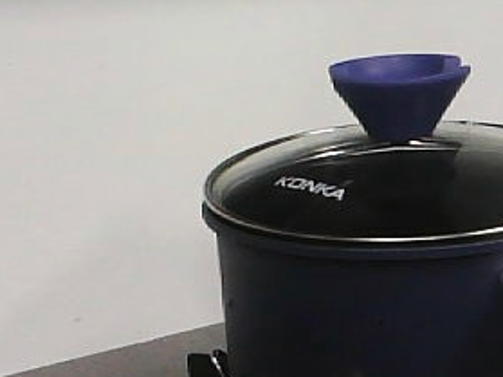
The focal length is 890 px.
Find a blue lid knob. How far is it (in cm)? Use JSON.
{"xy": [401, 96], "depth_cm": 34.2}
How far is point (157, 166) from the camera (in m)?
0.590
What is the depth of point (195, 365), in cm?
42.3
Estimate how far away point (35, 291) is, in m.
0.571
